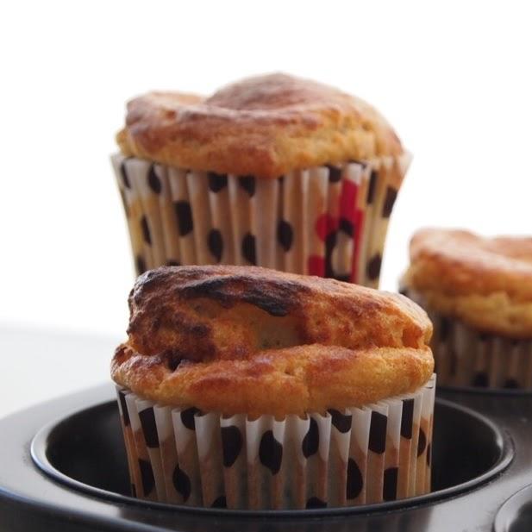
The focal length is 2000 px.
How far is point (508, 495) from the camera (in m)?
0.374
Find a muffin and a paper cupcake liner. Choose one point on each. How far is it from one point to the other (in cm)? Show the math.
Muffin: pixel (273, 390), depth ≈ 36.2 cm
Paper cupcake liner: pixel (278, 455), depth ≈ 36.6 cm
Difference in the image plane ≈ 1.2 cm
Depth difference = 36.6 - 36.2 = 0.4 cm
Distance = √(difference in the image plane² + depth difference²) = √(1.2² + 0.4²) = 1.3 cm
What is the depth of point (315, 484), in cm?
37.2
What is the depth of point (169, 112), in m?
0.432
